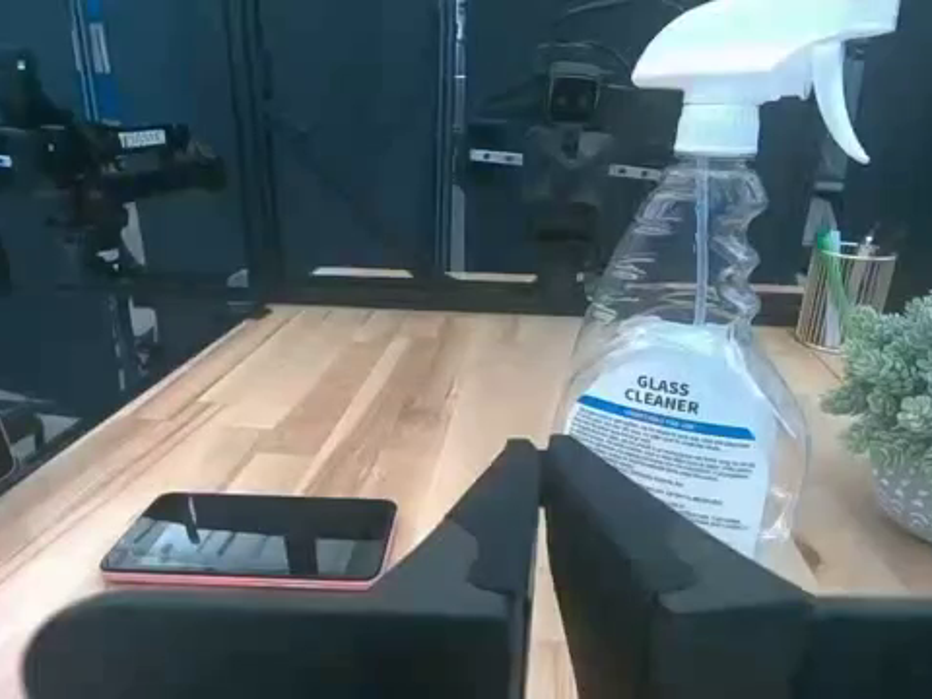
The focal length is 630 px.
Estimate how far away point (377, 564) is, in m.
0.339
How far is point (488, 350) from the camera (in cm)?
63.9
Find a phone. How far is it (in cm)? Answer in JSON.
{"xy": [218, 540], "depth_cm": 35.5}
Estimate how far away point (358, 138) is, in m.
0.736
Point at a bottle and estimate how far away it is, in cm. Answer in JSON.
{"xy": [680, 406], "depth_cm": 23.5}
